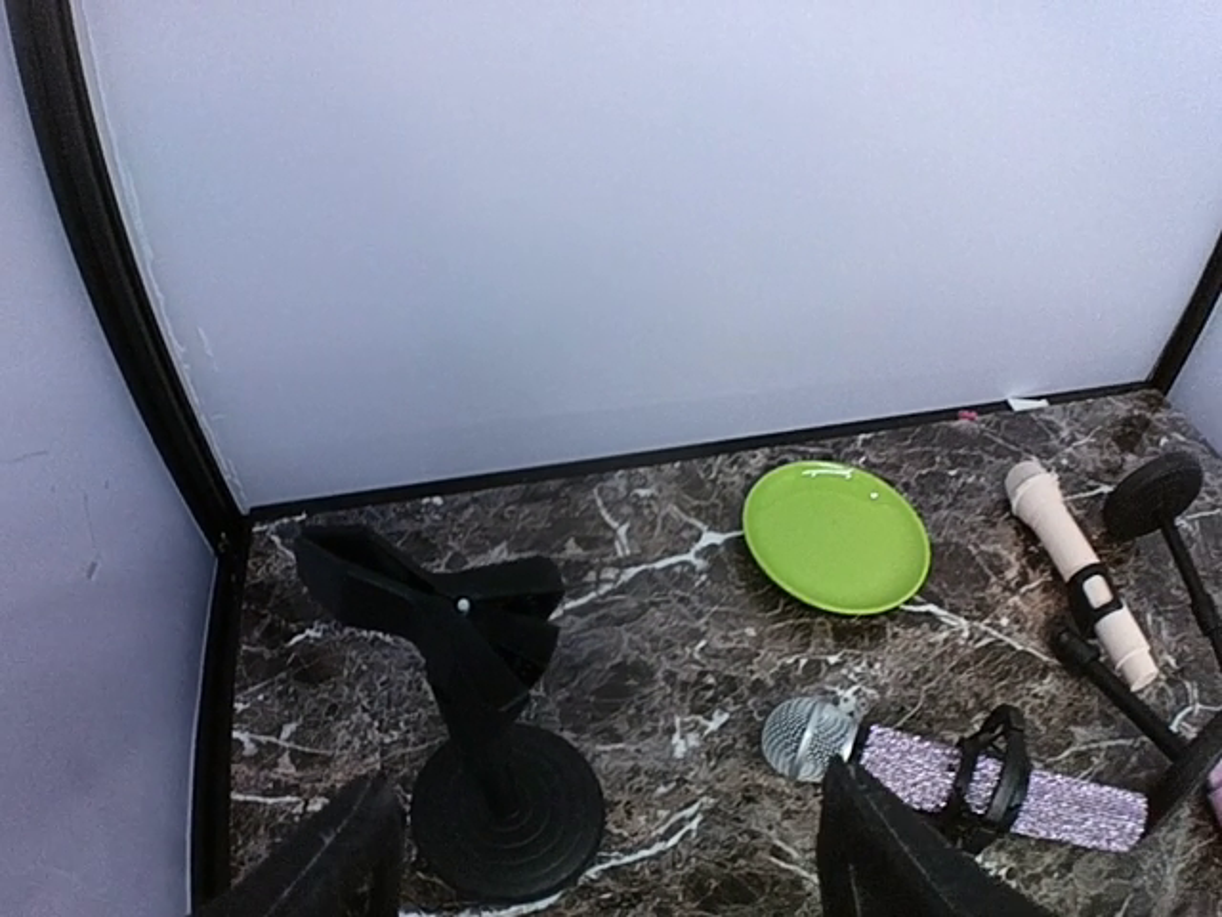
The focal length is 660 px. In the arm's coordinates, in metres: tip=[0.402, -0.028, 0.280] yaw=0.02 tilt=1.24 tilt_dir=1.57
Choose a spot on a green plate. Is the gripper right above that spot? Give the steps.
Green plate: at (837, 539)
Spot straight below the gripper: below the image
Gap right in the image ~ 0.193 m
Gap up in the image ~ 0.277 m
Image right, in the arm's axes = (cos(yaw), sin(yaw)) = (cos(0.02), sin(0.02)) = (1.000, 0.020)
Image up, in the arm's axes = (-sin(yaw), cos(yaw)) = (-0.020, 1.000)
Move = gap right * image right + gap up * image up = 0.193 * (1.000, 0.020) + 0.277 * (-0.020, 1.000) = (0.187, 0.281) m
New position = tip + move = (0.402, -0.028) + (0.187, 0.281) = (0.589, 0.253) m
Length of the move = sqrt(0.187**2 + 0.281**2) = 0.338 m
Lined up (within 0.02 m)? 0.338 >= 0.02, so no
